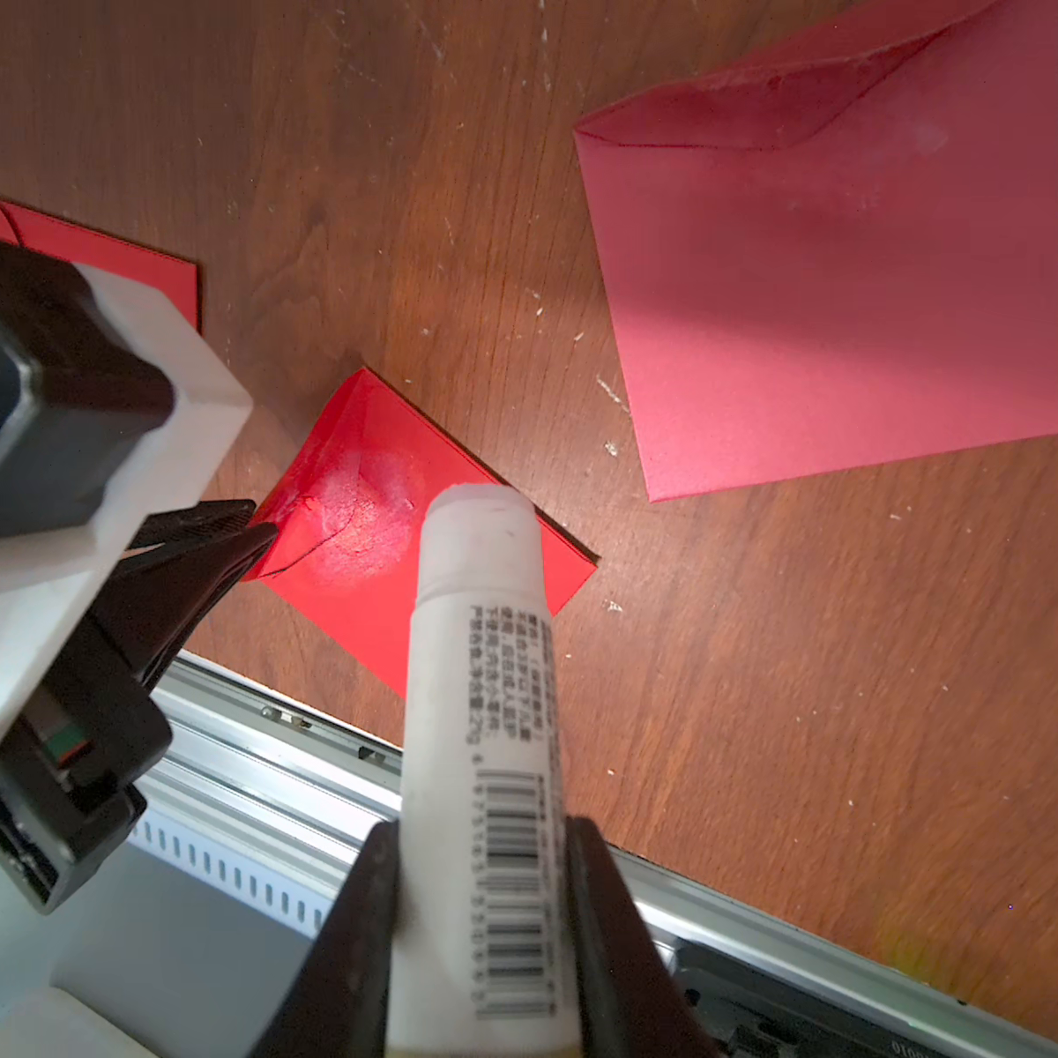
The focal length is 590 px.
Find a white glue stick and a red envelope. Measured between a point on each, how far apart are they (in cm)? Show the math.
White glue stick: at (480, 949), depth ≈ 6.8 cm
Red envelope: at (828, 207), depth ≈ 15.6 cm
Difference in the image plane ≈ 15.2 cm
Depth difference = 15.6 - 6.8 = 8.8 cm
Total distance = √(difference in the image plane² + depth difference²) = √(15.2² + 8.8²) = 17.6 cm
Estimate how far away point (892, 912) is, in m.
0.22
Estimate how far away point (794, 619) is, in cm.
19.3
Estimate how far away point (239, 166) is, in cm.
20.5
